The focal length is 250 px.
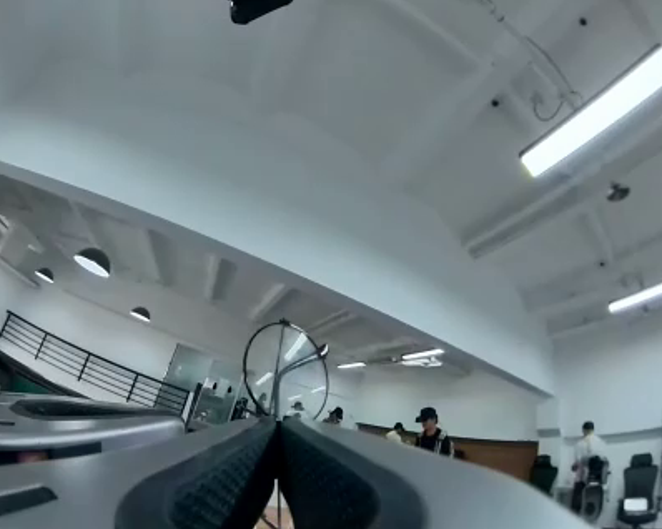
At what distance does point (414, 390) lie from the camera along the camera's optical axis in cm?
510.0

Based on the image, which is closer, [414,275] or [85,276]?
[414,275]

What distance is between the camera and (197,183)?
1.52 m

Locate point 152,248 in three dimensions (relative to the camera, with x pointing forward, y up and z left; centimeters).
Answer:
(399.7, 38.8, 334.1)

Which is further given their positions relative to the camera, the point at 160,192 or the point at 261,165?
the point at 261,165

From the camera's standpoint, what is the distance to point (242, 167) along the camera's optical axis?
178.0 cm

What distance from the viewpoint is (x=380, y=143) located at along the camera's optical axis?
90.10 inches

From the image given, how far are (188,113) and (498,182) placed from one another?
2.82 meters

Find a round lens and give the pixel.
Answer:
[290,368]

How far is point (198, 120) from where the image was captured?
5.807ft

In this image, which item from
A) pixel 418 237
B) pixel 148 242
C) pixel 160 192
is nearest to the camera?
pixel 160 192

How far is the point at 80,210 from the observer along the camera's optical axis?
2.94 meters

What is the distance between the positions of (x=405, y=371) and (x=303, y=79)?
18.819ft

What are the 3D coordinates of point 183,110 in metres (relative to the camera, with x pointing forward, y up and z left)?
(1.738, 1.348, 1.161)

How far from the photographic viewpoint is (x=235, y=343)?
224.71 inches

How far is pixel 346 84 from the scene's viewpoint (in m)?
1.92

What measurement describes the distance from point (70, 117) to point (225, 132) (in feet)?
4.30

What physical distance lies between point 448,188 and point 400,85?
42.47 inches
